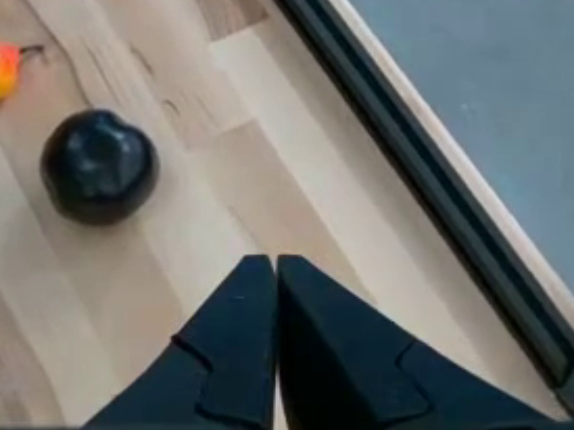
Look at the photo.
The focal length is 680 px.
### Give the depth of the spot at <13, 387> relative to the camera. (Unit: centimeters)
approximately 31.6cm

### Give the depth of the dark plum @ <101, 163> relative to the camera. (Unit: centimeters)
approximately 31.6cm

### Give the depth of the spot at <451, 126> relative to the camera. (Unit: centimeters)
approximately 142.0cm

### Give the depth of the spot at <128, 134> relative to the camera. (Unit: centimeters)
approximately 32.1cm

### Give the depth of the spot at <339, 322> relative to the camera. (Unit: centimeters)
approximately 8.2cm

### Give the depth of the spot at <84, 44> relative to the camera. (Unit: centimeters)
approximately 38.2cm

